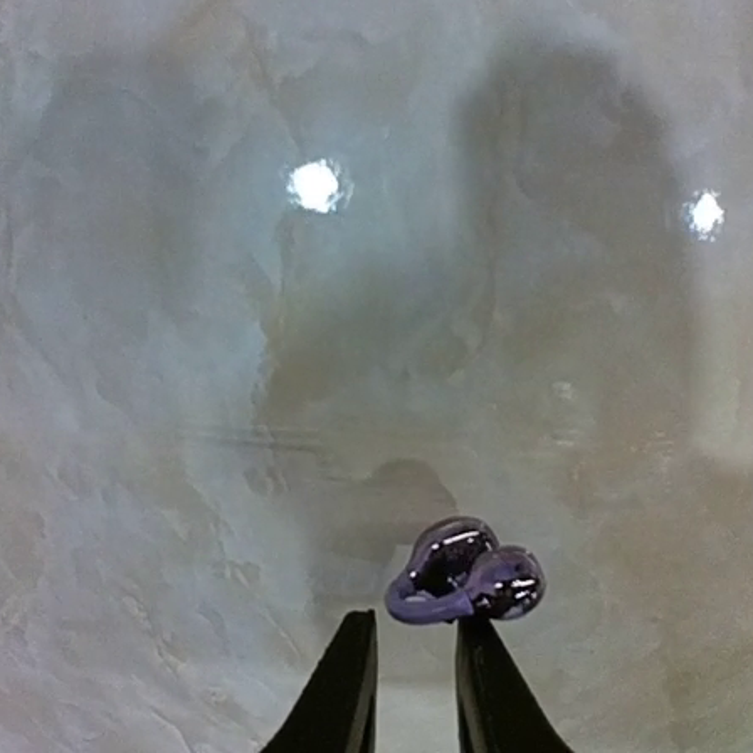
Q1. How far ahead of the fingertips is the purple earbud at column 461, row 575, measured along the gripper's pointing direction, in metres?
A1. 0.009 m

